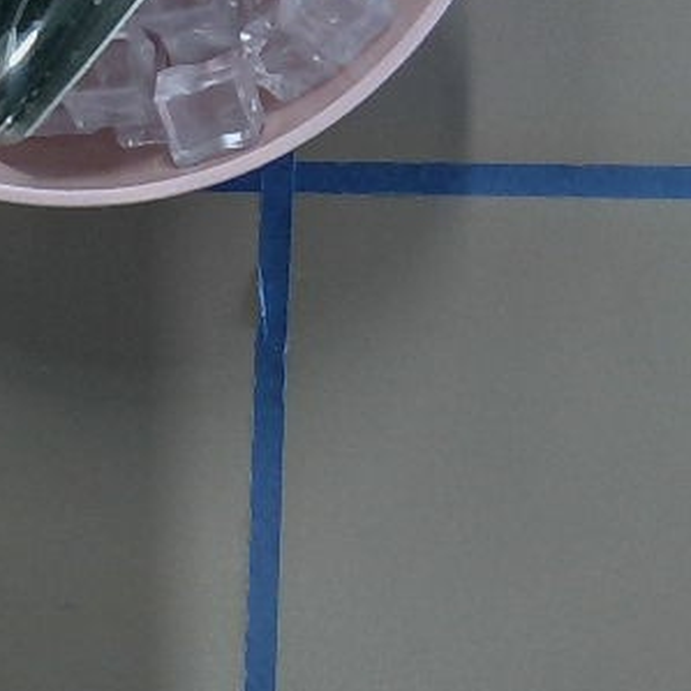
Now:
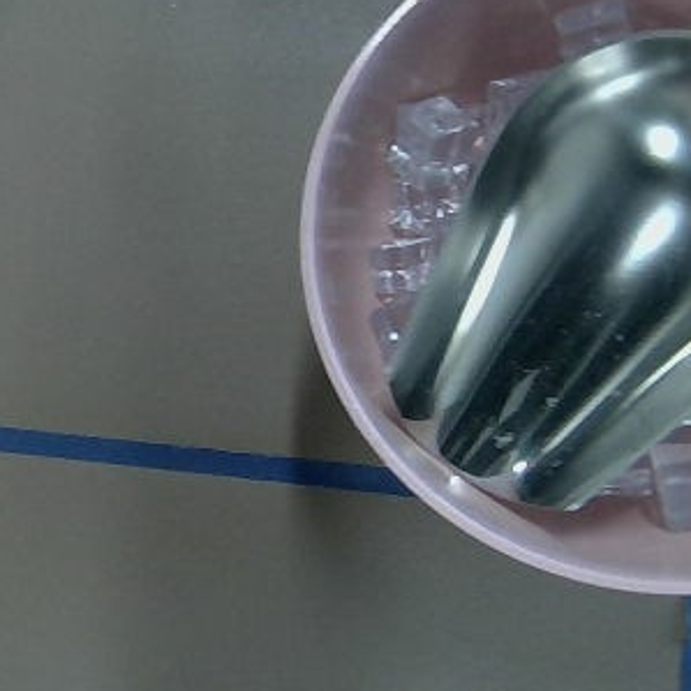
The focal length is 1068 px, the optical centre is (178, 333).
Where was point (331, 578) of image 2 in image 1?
out of view
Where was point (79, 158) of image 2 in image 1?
out of view
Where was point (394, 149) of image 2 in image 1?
out of view
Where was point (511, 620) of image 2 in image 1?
[73, 316]
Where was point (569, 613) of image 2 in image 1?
[135, 302]
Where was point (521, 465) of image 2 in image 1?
out of view
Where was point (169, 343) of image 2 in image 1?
out of view
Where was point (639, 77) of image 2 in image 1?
out of view
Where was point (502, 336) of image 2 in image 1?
out of view
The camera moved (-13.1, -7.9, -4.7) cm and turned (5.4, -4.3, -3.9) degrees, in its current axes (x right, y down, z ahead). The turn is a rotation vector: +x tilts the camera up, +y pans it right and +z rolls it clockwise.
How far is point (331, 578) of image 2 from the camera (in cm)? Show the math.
Same point in image 1: out of view, so can't triangulate
Depth by eye ≈ 40.3 cm
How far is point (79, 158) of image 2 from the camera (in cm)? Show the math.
Same point in image 1: out of view, so can't triangulate
Depth by eye ≈ 43.6 cm
